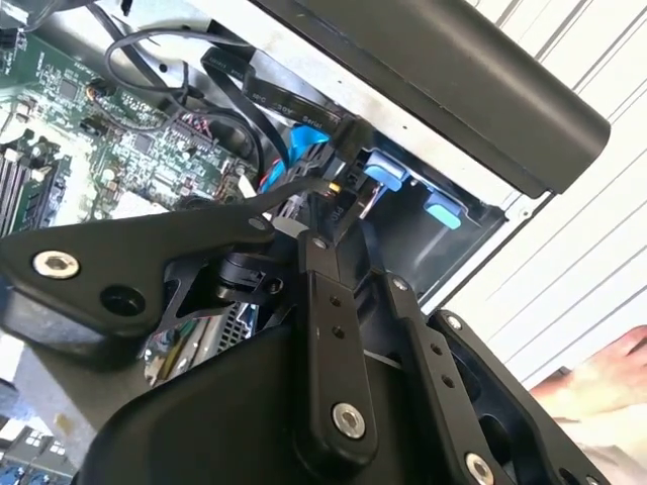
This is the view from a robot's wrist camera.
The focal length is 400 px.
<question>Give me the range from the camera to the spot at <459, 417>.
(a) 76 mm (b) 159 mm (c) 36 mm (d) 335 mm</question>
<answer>(a)</answer>
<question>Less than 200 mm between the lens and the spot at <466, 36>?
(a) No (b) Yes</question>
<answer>(b)</answer>
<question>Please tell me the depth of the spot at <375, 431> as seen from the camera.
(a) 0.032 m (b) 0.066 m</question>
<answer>(b)</answer>
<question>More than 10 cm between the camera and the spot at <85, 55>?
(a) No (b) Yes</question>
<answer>(b)</answer>
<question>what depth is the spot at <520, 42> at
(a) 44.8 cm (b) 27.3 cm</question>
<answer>(b)</answer>
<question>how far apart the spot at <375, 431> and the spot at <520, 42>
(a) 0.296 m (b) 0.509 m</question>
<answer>(a)</answer>
